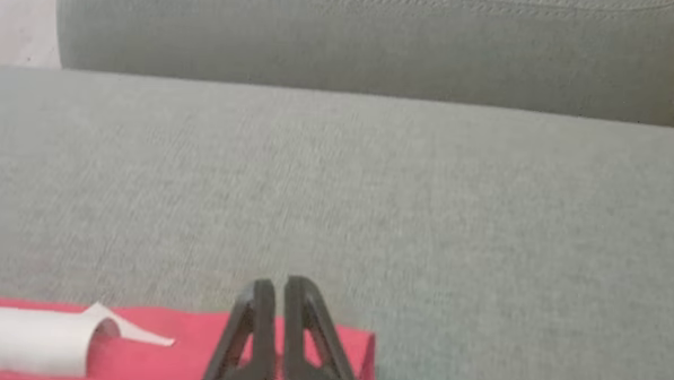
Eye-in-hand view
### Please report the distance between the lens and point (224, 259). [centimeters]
21.5 cm or so.

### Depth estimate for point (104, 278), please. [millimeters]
Roughly 206 mm from the viewpoint.

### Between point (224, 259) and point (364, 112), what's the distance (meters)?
Estimated: 0.128 m.

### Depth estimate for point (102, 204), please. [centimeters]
I'd say 23.6 cm.

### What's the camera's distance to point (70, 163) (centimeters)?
It's about 25.8 cm away.

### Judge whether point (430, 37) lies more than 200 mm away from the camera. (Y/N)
Y.

